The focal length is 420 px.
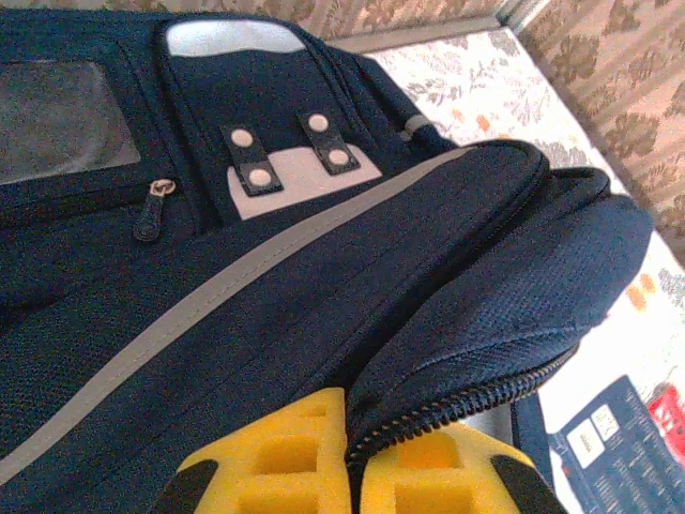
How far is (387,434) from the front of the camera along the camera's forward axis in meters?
0.062

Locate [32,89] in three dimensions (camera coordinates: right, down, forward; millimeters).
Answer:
(-197, -106, 259)

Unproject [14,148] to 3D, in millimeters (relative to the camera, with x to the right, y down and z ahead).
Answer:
(-196, -64, 243)

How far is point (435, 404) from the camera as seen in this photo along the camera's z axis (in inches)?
2.45

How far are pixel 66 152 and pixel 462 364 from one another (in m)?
0.282

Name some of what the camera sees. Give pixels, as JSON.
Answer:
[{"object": "backpack", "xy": [321, 278]}]

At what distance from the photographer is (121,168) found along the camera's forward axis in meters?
0.259

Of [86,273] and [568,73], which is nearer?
[86,273]

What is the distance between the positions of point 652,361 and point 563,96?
0.415m

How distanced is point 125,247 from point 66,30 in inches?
6.29

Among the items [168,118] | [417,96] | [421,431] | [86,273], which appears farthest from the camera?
[417,96]

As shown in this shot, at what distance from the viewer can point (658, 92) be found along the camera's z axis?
1.829ft

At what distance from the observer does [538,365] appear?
68 millimetres

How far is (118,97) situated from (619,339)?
1.726ft

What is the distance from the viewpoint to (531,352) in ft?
0.220

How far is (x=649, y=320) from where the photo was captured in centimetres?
49.0

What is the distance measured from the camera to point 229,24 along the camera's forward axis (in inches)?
12.69

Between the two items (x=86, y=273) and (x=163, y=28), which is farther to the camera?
(x=163, y=28)
